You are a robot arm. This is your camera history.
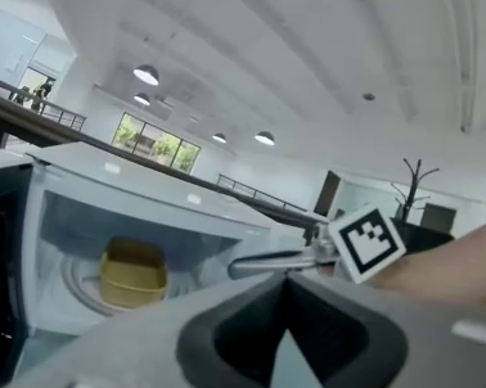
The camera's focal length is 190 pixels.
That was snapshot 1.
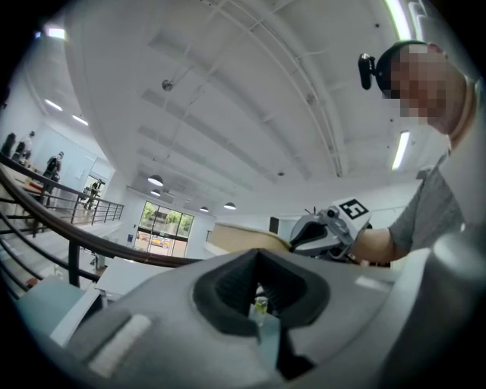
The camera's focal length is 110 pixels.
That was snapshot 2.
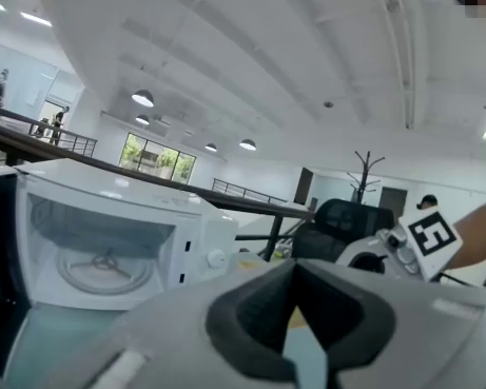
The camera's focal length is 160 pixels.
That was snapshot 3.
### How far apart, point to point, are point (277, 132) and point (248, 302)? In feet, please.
20.8ft

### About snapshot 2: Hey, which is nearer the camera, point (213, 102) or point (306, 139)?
Point (213, 102) is closer.

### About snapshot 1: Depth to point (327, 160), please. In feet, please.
16.2ft or so.

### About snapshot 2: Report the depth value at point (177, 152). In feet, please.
Somewhere near 12.7ft.

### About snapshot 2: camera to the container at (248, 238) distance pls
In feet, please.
0.6ft.

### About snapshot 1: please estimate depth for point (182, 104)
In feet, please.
Roughly 21.2ft.

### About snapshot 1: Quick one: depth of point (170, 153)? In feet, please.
It's 22.9ft away.

